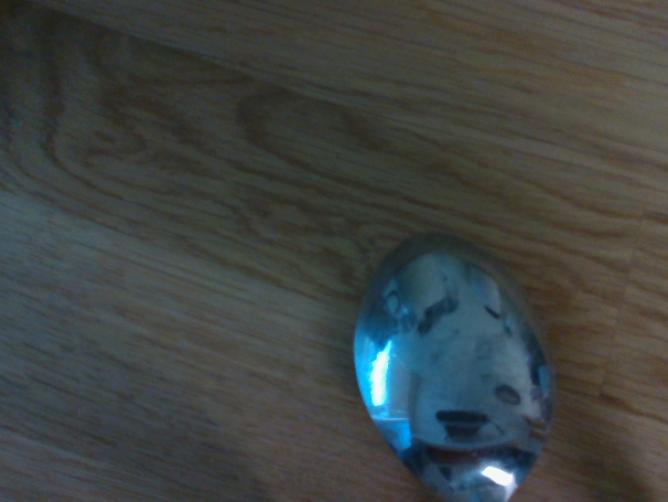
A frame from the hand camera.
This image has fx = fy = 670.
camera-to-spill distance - not visible
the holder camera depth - no holder in view
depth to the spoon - 131 mm
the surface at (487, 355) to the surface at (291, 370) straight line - 45 mm
